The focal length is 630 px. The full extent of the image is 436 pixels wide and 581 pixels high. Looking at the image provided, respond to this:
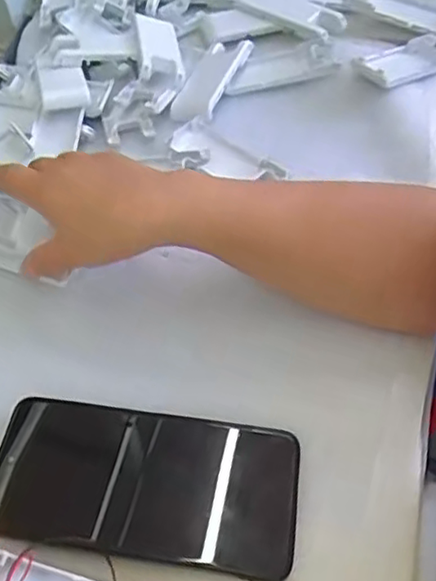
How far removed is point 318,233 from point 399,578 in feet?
0.60

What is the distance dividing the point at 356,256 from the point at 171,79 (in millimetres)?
259

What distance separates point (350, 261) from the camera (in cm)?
36.5

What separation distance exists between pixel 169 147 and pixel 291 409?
9.07 inches

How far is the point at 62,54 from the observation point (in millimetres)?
521

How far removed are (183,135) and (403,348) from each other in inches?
9.44

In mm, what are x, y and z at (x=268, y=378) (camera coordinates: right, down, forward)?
(30, 53, 382)

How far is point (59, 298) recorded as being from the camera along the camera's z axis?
1.374 ft

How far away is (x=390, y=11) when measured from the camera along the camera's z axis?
56.8cm

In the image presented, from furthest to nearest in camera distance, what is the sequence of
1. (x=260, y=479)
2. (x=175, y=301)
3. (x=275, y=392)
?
1. (x=175, y=301)
2. (x=275, y=392)
3. (x=260, y=479)

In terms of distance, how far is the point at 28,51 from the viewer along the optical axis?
581 millimetres

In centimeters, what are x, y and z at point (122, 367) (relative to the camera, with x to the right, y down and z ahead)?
(-5.9, 4.7, 38.7)

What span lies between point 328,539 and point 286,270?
0.15 metres

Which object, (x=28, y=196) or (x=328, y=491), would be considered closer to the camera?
(x=328, y=491)

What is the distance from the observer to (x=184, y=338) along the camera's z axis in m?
0.40

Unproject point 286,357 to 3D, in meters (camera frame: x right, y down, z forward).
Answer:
(0.041, 0.041, 0.389)

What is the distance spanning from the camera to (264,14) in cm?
57.9

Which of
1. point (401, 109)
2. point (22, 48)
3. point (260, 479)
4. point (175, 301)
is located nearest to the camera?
point (260, 479)

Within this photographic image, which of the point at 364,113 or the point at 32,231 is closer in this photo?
the point at 32,231

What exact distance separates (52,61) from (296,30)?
8.65 inches

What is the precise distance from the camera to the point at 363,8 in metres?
0.57

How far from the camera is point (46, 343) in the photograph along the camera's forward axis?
400 mm

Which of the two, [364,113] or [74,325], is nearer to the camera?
[74,325]
